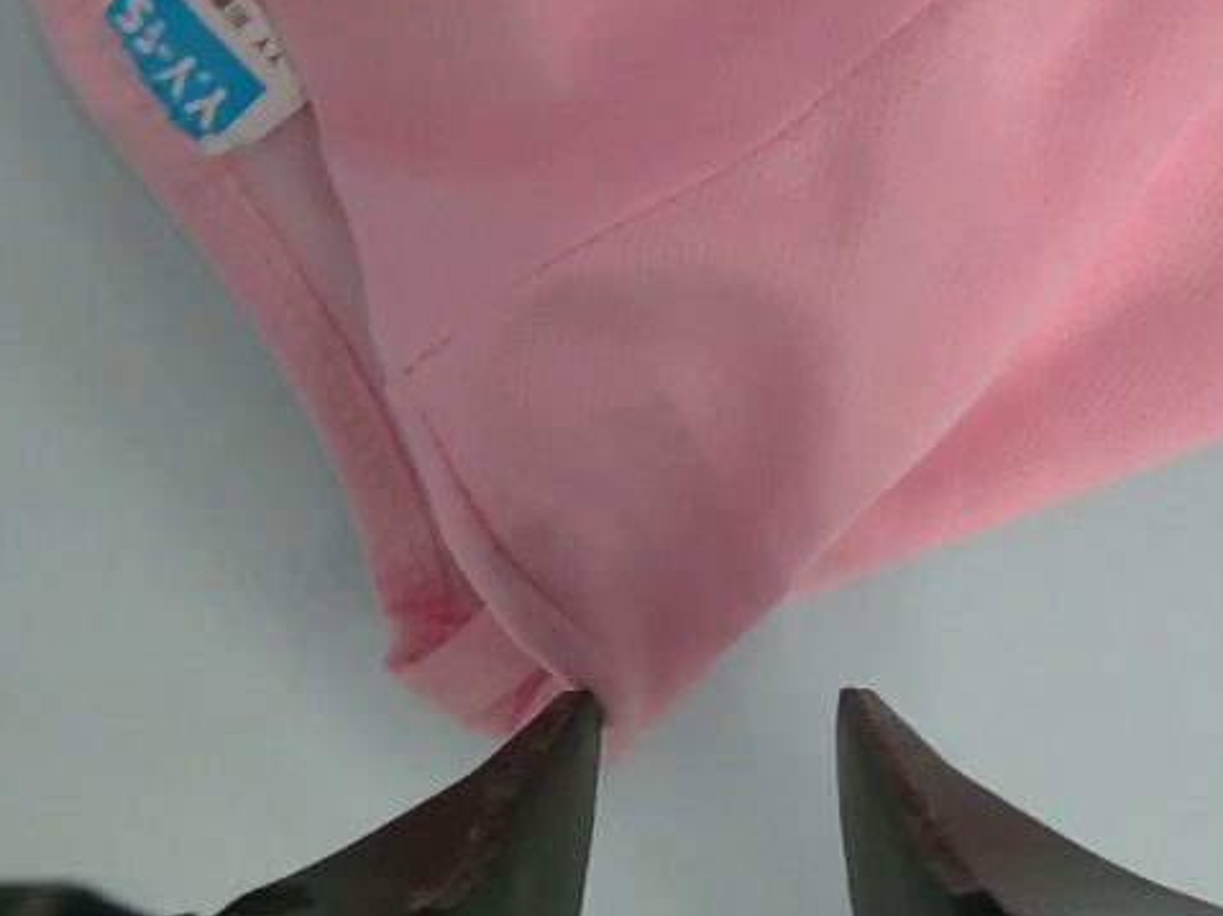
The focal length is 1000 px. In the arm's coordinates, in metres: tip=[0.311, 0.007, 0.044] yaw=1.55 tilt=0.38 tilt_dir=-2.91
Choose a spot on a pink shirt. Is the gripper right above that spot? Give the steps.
Pink shirt: pixel (740, 310)
Spot straight below the gripper: (724, 654)
Gap right in the picture ≈ 0.003 m
Gap up in the picture ≈ 0.055 m
Picture right, in the arm's axes = (cos(yaw), sin(yaw)) = (cos(1.55), sin(1.55)) = (0.021, 1.000)
Picture up, in the arm's axes = (-sin(yaw), cos(yaw)) = (-1.000, 0.021)
Move = gap right × picture right + gap up × picture up = 0.003 × (0.021, 1.000) + 0.055 × (-1.000, 0.021) = (-0.055, 0.004) m
Target = tip + move = (0.311, 0.007) + (-0.055, 0.004) = (0.256, 0.011) m
Length of the move = √((-0.055)² + 0.004²) = 0.055 m
Lined up (within 0.02 m)? 0.055 ≥ 0.02, so no
